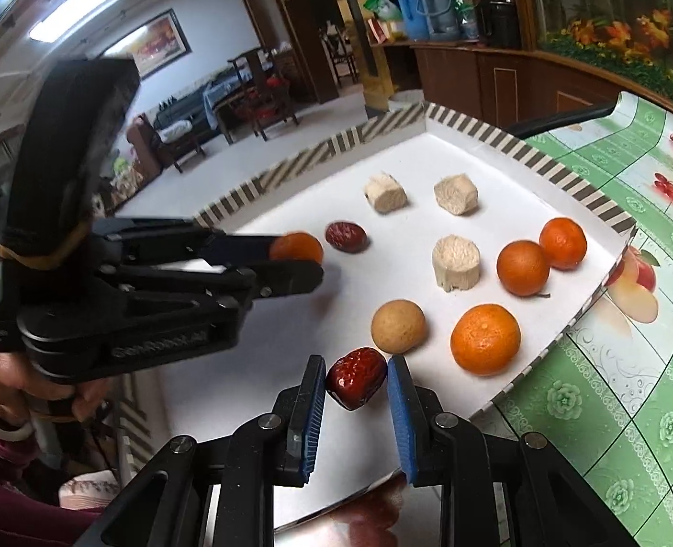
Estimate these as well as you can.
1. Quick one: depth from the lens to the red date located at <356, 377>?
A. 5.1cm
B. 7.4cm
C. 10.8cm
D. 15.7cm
C
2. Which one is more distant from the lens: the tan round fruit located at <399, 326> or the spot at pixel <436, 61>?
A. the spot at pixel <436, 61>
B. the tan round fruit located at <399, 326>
A
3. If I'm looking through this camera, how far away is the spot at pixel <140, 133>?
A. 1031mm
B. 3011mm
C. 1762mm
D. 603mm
B
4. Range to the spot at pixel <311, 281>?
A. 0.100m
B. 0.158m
B
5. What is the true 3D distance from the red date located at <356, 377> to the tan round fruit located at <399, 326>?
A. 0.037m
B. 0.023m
A
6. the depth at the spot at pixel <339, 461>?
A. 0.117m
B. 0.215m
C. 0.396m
A
